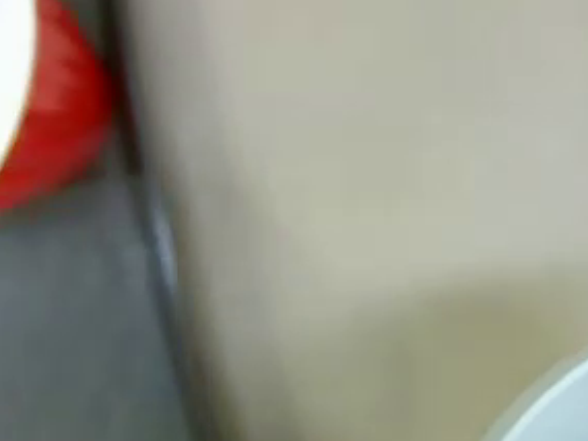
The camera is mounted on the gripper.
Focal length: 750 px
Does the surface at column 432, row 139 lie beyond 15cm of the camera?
yes
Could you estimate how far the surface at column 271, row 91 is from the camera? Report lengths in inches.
9.6in
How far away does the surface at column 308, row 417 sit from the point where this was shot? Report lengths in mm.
246mm
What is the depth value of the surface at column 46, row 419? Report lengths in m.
0.250m
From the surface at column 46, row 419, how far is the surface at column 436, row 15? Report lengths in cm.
19.1cm
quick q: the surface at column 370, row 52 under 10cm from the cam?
no
